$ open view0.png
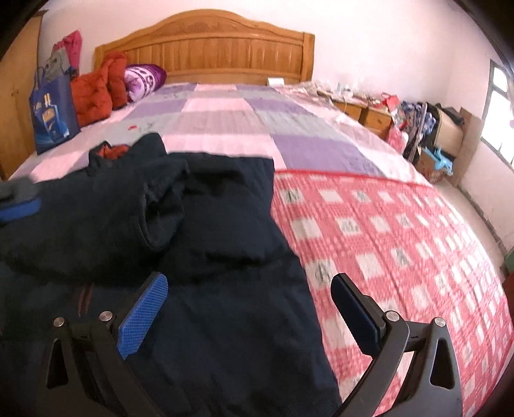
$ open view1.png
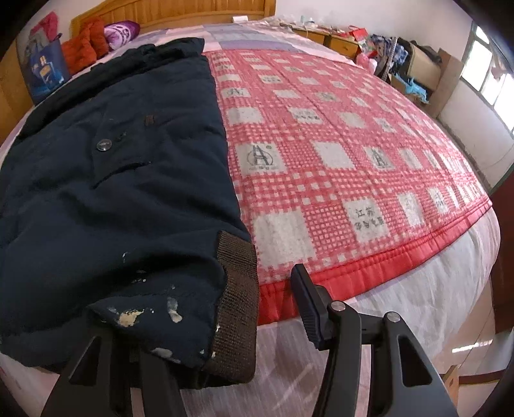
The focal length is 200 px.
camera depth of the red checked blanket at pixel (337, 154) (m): 0.19
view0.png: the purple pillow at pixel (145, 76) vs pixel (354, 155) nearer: pixel (354, 155)
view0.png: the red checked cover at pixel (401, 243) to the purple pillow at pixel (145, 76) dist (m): 1.58
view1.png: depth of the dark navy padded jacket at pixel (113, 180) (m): 0.13
